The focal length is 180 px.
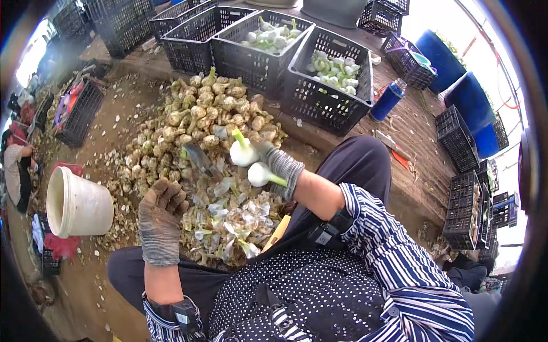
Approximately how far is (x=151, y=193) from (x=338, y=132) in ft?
2.19

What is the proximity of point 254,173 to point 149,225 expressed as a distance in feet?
0.68

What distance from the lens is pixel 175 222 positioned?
29.4cm

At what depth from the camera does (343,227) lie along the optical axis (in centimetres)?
27.5

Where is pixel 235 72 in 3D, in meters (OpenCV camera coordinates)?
(-0.124, -0.421, 0.662)

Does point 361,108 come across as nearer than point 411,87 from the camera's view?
Yes

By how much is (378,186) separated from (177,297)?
0.43 m

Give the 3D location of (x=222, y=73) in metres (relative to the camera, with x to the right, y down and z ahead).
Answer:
(-0.189, -0.440, 0.691)

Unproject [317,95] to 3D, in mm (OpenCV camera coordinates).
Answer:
(180, -259, 543)

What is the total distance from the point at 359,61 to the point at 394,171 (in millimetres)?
548

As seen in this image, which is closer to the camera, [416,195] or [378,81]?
[416,195]

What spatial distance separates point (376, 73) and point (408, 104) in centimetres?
31.3

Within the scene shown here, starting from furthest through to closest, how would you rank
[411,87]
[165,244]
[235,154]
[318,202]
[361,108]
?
[411,87] → [361,108] → [235,154] → [318,202] → [165,244]

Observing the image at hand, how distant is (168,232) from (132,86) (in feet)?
3.71

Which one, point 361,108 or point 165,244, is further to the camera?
point 361,108

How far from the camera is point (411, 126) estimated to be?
76.2 centimetres

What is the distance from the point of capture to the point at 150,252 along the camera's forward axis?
21.1 cm

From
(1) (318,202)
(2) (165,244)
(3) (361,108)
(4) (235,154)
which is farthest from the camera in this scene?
(3) (361,108)

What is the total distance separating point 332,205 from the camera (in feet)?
0.93

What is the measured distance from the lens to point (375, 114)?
2.297 ft

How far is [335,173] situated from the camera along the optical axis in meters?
0.34

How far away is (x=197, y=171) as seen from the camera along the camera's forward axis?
63.7 cm

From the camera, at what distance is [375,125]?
72.0 centimetres
